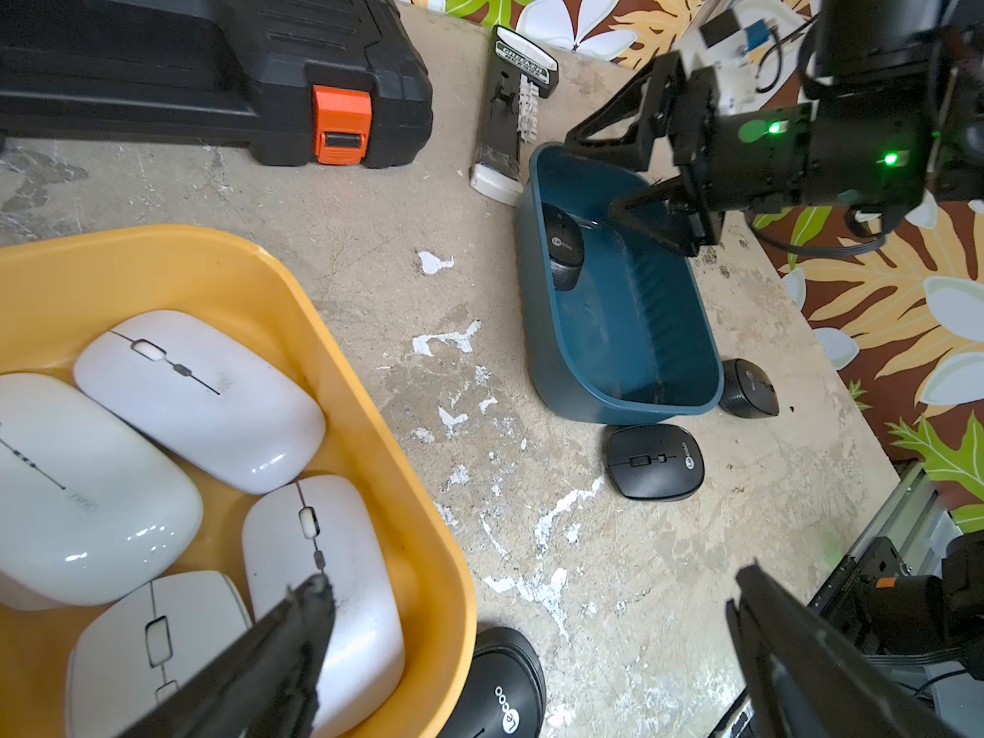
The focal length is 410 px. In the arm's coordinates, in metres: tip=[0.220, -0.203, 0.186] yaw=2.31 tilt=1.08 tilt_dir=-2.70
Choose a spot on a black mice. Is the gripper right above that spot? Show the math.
Black mice: at (651, 457)
Spot straight below the gripper: (402, 612)
Offset right in the image ≈ 0.177 m
Offset up in the image ≈ 0.102 m
Image right, in the arm's axes = (cos(yaw), sin(yaw)) = (cos(2.31), sin(2.31)) = (-0.674, 0.739)
Image up, in the arm's axes = (-sin(yaw), cos(yaw)) = (-0.739, -0.674)
Move = offset right × image right + offset up × image up = 0.177 × (-0.674, 0.739) + 0.102 × (-0.739, -0.674) = (-0.195, 0.062) m
New position = tip + move = (0.220, -0.203) + (-0.195, 0.062) = (0.025, -0.141) m
Distance to move = √((-0.195)² + 0.062²) = 0.205 m
Lined up (within 0.02 m)? 0.205 ≥ 0.02, so no
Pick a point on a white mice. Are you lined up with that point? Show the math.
White mice: at (77, 505)
Spot straight below the gripper: (402, 612)
Offset right in the image ≈ -0.135 m
Offset up in the image ≈ 0.034 m
Image right, in the arm's axes = (cos(yaw), sin(yaw)) = (cos(2.31), sin(2.31)) = (-0.674, 0.739)
Image up, in the arm's axes = (-sin(yaw), cos(yaw)) = (-0.739, -0.674)
Move = offset right × image right + offset up × image up = -0.135 × (-0.674, 0.739) + 0.034 × (-0.739, -0.674) = (0.066, -0.123) m
New position = tip + move = (0.220, -0.203) + (0.066, -0.123) = (0.286, -0.326) m
Distance to move = √(0.066² + (-0.123)²) = 0.140 m
Lined up (within 0.02 m)? 0.140 ≥ 0.02, so no
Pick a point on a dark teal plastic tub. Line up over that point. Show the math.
Dark teal plastic tub: at (622, 352)
Spot straight below the gripper: (402, 612)
Offset right in the image ≈ 0.178 m
Offset up in the image ≈ 0.207 m
Image right, in the arm's axes = (cos(yaw), sin(yaw)) = (cos(2.31), sin(2.31)) = (-0.674, 0.739)
Image up, in the arm's axes = (-sin(yaw), cos(yaw)) = (-0.739, -0.674)
Move = offset right × image right + offset up × image up = 0.178 × (-0.674, 0.739) + 0.207 × (-0.739, -0.674) = (-0.273, -0.008) m
New position = tip + move = (0.220, -0.203) + (-0.273, -0.008) = (-0.053, -0.211) m
Distance to move = √((-0.273)² + (-0.008)²) = 0.273 m
Lined up to begin with (within 0.02 m)? 0.273 ≥ 0.02, so no
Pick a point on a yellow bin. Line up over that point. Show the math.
Yellow bin: at (241, 290)
Spot straight below the gripper: (402, 612)
Offset right in the image ≈ -0.114 m
Offset up in the image ≈ 0.144 m
Image right, in the arm's axes = (cos(yaw), sin(yaw)) = (cos(2.31), sin(2.31)) = (-0.674, 0.739)
Image up, in the arm's axes = (-sin(yaw), cos(yaw)) = (-0.739, -0.674)
Move = offset right × image right + offset up × image up = -0.114 × (-0.674, 0.739) + 0.144 × (-0.739, -0.674) = (-0.030, -0.181) m
New position = tip + move = (0.220, -0.203) + (-0.030, -0.181) = (0.190, -0.384) m
Distance to move = √((-0.030)² + (-0.181)²) = 0.183 m
Lined up to begin with (within 0.02 m)? 0.183 ≥ 0.02, so no
